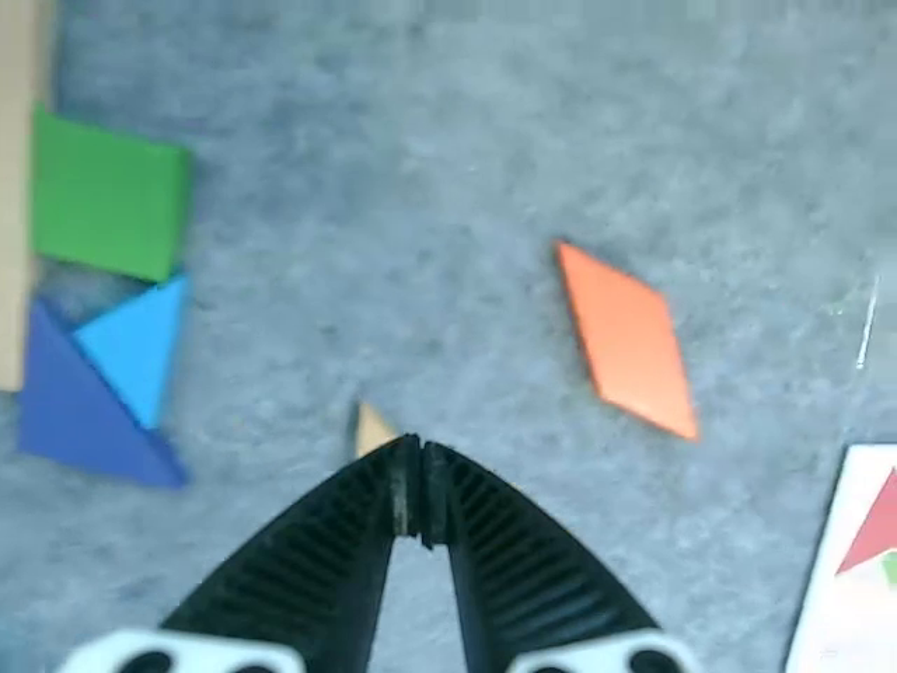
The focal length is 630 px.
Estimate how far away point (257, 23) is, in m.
0.160
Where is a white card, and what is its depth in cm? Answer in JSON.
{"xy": [848, 575], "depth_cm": 21.8}
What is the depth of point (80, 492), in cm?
19.4
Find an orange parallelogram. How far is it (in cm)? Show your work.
Position in the image: (627, 338)
Endpoints: (582, 352), (674, 327)
Size in pixels = sqrt((674 - 582)**2 + (352 - 327)**2) = 95 px
Real size ~ 2.7 cm
Distance from the camera = focal length * real size / size in pixels = 630 * 2.7 / 95 = 17.9 cm
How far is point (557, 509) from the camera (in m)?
0.206
